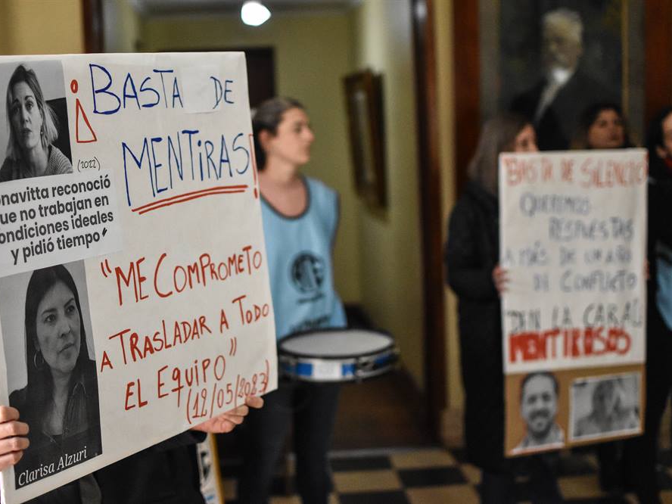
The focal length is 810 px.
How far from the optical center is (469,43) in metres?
3.26

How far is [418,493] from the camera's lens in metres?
3.11

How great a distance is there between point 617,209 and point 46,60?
74.1 inches

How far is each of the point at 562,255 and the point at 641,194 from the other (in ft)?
1.06

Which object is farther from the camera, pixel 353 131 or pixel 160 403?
pixel 353 131

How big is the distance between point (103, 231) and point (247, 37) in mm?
5600

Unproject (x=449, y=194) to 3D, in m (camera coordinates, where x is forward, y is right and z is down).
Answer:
(3.42, 0.48, -0.24)

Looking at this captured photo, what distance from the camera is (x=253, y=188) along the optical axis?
4.83 ft

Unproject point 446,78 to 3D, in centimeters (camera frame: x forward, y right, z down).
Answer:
(336, 46, -72)

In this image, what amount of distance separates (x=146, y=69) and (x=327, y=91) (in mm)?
5375

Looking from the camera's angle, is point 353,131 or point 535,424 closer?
point 535,424

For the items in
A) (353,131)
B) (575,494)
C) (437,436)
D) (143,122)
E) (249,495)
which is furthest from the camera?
(353,131)

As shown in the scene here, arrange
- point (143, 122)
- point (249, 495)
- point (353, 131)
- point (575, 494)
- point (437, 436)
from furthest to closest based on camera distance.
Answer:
point (353, 131)
point (437, 436)
point (575, 494)
point (249, 495)
point (143, 122)

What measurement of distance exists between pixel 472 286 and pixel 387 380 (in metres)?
2.66

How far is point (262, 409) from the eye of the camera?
231cm

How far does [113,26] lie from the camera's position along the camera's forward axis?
3.58 m

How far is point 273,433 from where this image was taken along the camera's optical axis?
2.33 m

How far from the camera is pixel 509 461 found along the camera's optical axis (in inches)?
96.3

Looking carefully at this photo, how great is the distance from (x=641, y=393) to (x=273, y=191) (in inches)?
51.9

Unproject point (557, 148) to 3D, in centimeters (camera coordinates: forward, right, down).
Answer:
(331, 90, -42)

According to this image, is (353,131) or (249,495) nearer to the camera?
(249,495)

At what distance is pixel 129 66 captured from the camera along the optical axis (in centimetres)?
124

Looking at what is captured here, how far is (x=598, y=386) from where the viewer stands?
8.28ft
